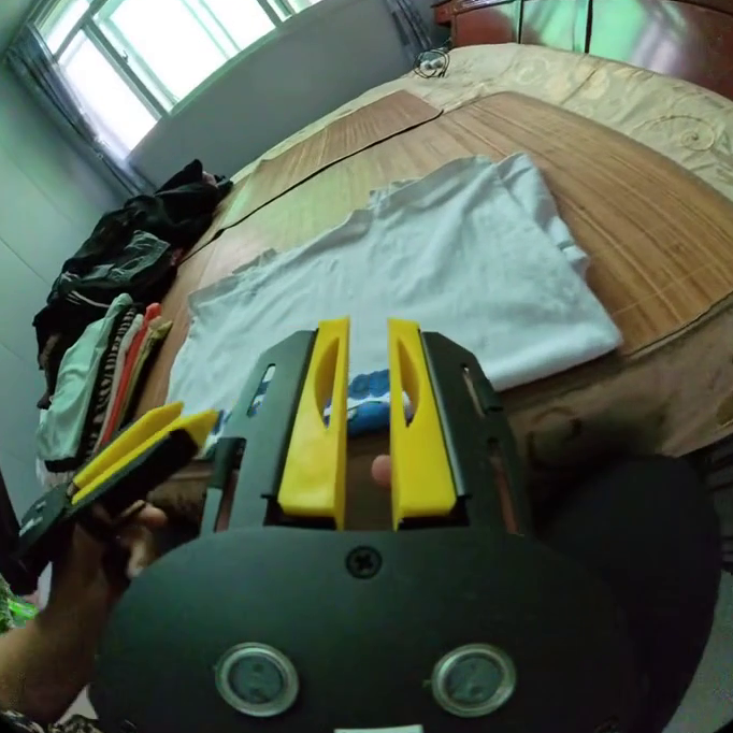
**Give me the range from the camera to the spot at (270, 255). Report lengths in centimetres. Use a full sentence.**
The photo places the spot at (270, 255) at a depth of 54.5 cm.

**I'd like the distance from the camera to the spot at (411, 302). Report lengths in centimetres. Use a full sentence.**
The spot at (411, 302) has a depth from the camera of 30.9 cm.

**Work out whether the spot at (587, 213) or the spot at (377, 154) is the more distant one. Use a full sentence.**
As for the spot at (587, 213) and the spot at (377, 154), the farther away is the spot at (377, 154).

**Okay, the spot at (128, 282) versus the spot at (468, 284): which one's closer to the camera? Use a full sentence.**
Between the spot at (128, 282) and the spot at (468, 284), the lens is nearest to the spot at (468, 284).

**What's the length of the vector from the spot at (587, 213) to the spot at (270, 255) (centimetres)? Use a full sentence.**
The distance separating the spot at (587, 213) and the spot at (270, 255) is roughly 53.1 cm.

